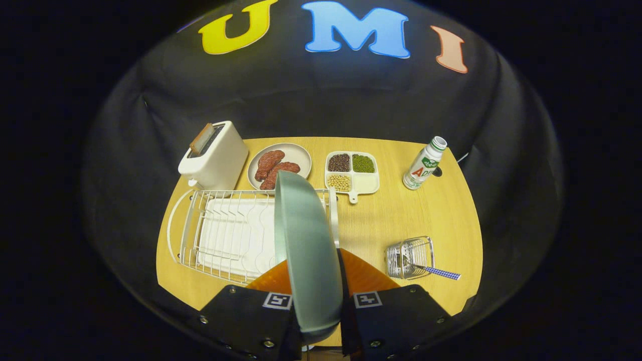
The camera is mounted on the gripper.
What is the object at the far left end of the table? It is a white toaster with a slice of bread sticking out.
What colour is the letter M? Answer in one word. Blue
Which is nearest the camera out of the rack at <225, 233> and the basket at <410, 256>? basket
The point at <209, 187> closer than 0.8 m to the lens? Yes
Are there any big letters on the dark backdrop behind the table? Yes, there are big colourful letters on it.
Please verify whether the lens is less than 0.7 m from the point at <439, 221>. Yes
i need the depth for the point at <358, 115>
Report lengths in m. 0.583
